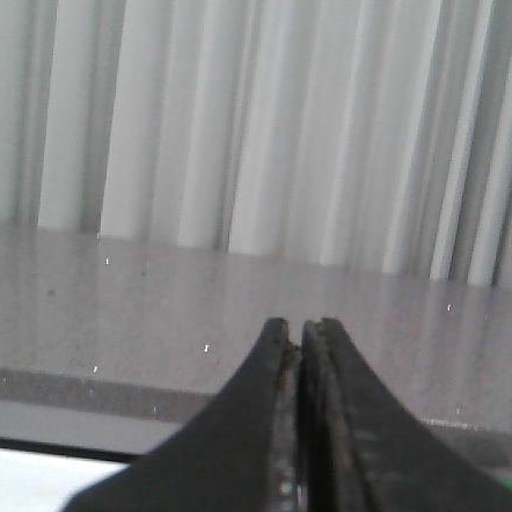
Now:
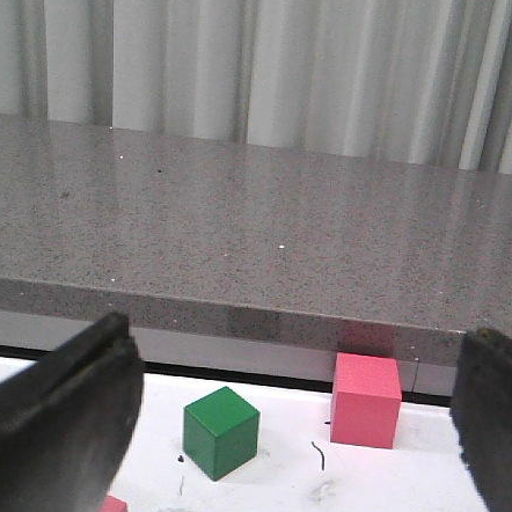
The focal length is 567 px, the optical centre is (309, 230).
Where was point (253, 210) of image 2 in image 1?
[233, 309]
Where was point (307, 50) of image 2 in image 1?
[288, 168]
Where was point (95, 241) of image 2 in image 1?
[79, 334]
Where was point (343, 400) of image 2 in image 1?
hidden
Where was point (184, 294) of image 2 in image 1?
[165, 383]
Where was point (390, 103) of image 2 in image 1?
[365, 217]
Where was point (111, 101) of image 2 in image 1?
[100, 210]
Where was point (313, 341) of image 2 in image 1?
hidden
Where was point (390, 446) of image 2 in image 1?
out of view
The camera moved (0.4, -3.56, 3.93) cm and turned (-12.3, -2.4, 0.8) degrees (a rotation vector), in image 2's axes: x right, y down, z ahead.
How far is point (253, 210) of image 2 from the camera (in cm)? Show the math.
Match in image 1: (233, 309)
Lens distortion: small
Without the rotation = (233, 309) rotated by (12.3, 2.4, -0.8) degrees = (258, 187)
Shift in y = 187 - 210 = -23 px
Pixels from centre = 187 - 230 = -43 px
Depth = (focal length · move down - pixels from centre · move ahead) / shift = (567 · (-3.56) - (-43) · 3.93) / (-23) = (-2018.52 - (-168.99)) / (-23) = -1849.53 / (-23) = 80.4 cm
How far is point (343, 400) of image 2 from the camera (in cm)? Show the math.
Match in image 1: hidden, so can't triangulate
Depth by eye ≈ 52.2 cm
